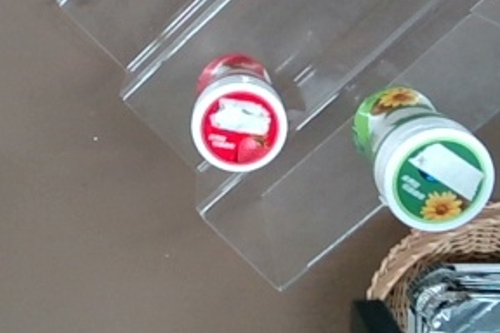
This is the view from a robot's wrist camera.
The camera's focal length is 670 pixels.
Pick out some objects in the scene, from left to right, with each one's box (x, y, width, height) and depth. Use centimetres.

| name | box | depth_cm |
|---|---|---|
| white red-labeled jar | [191, 54, 97, 118] | 38.3 |
| white red-labeled jar | [352, 87, 143, 144] | 32.3 |

